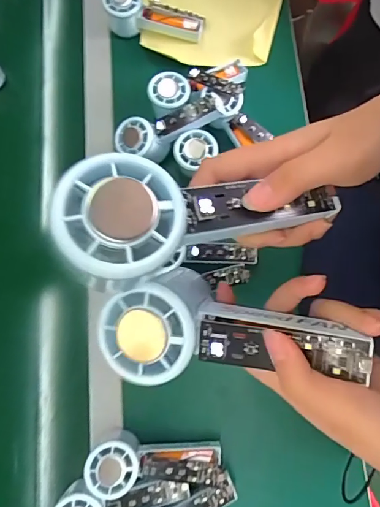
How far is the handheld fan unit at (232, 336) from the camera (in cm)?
24.1
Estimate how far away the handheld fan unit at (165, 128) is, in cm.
56.6
